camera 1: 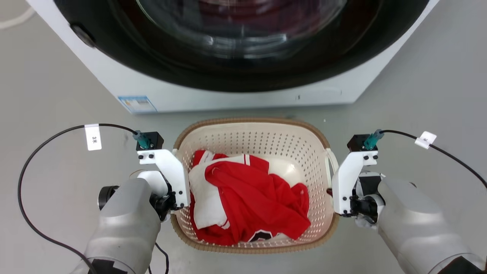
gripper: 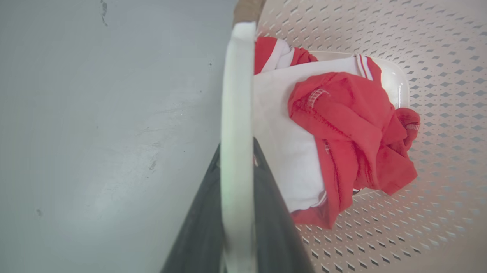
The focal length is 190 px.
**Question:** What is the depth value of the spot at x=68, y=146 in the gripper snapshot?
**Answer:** 345mm

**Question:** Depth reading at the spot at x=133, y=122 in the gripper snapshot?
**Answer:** 353mm

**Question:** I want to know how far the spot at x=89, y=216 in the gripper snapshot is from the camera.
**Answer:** 371mm

